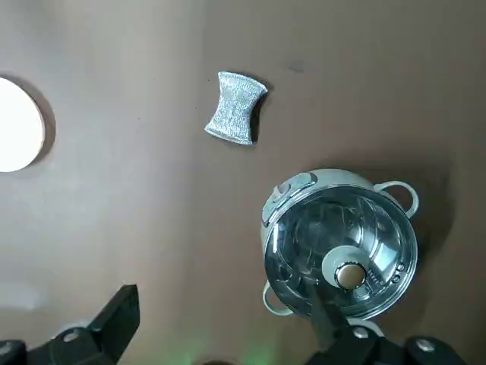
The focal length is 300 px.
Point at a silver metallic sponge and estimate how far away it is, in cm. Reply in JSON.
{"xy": [240, 91], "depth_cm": 53.6}
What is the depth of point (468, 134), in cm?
53.8
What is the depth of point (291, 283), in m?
0.54
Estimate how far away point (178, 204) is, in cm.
60.0
